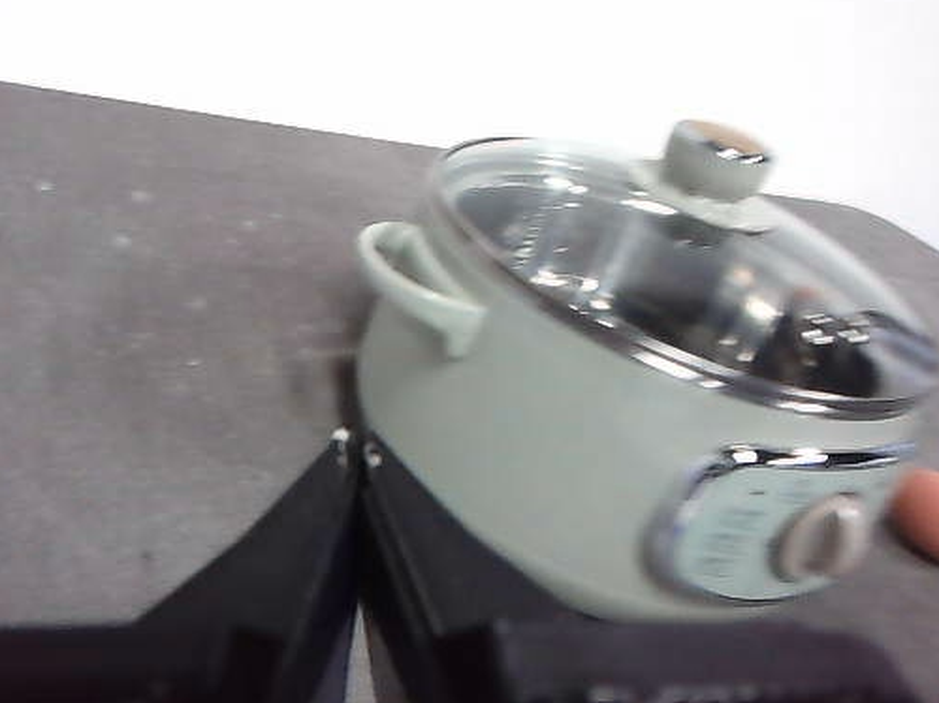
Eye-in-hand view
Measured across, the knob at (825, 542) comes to 3.6cm.
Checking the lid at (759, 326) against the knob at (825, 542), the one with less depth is the knob.
